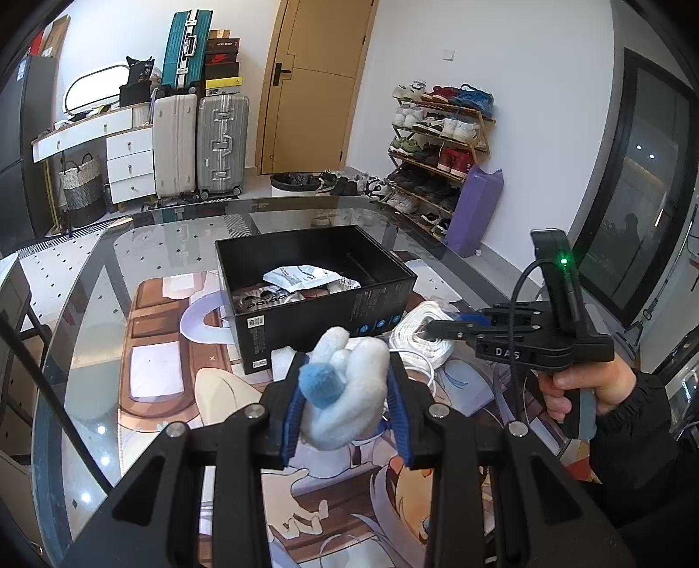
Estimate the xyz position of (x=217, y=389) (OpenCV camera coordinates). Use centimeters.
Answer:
(-11.1, 8.4, 20.0)

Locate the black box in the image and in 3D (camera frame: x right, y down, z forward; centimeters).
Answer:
(315, 284), at (-3.2, -0.6, 26.2)

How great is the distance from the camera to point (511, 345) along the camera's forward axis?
0.169m

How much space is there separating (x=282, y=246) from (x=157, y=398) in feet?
0.675

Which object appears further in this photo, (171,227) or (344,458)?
(171,227)

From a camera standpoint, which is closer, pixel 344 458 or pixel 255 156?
pixel 344 458

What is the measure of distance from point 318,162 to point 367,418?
106.87 inches

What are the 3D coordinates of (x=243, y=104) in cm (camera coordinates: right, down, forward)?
(-67.2, -119.3, 132.1)

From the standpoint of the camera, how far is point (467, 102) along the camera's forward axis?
110.8cm

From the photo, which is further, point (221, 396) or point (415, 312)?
point (415, 312)

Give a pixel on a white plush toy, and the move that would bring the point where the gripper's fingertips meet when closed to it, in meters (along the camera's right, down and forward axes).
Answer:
(350, 393), offset (0.001, 0.002, -0.041)

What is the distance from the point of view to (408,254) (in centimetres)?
45.8

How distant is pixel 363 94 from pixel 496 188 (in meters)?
1.678

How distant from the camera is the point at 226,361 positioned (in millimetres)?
225

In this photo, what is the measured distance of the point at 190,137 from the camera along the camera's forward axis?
4.226ft

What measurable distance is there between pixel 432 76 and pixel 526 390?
2111 mm

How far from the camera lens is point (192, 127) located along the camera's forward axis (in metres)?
1.256

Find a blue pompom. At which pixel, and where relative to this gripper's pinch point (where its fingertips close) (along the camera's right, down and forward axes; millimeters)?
(321, 387), offset (-8, -3, -48)

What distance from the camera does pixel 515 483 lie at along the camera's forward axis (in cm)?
4.4

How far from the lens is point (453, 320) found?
0.261 m
